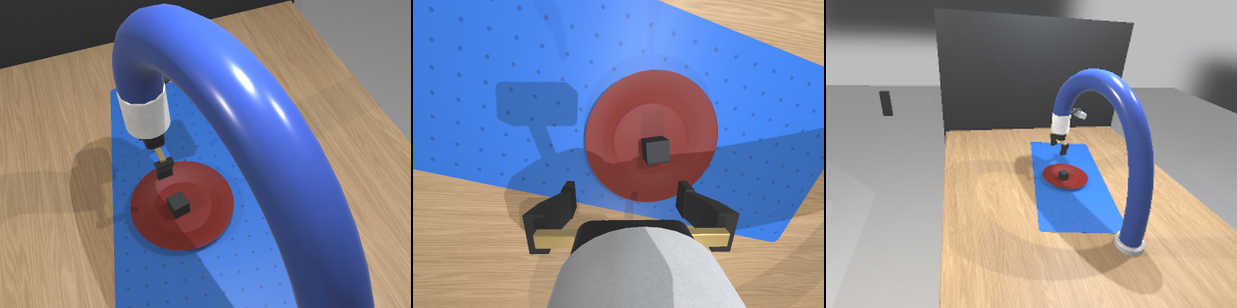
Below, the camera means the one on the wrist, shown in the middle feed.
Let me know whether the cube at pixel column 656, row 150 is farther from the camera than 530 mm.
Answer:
nope
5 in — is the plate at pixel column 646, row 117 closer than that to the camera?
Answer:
nope
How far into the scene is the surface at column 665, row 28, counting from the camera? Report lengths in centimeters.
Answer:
around 21.6 cm
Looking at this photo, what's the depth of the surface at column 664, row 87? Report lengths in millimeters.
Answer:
around 225 mm
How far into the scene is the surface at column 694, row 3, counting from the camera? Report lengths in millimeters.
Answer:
around 211 mm
